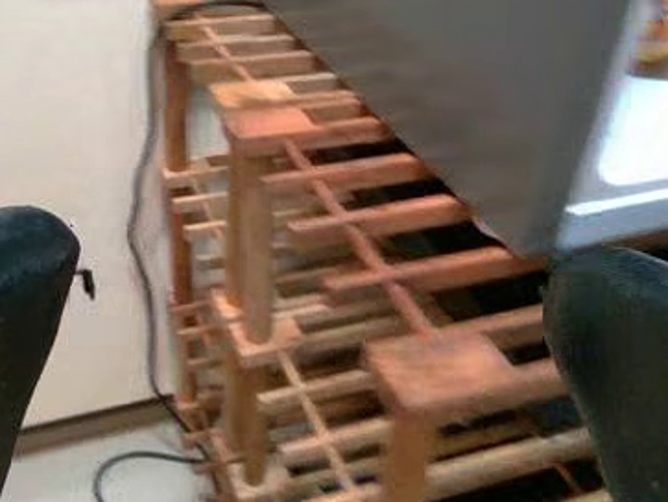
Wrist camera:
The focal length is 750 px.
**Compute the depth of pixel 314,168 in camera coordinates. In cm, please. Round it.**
43cm

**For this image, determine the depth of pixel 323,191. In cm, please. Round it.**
42cm

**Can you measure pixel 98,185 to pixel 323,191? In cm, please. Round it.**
40cm

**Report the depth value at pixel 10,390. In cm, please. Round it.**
8cm

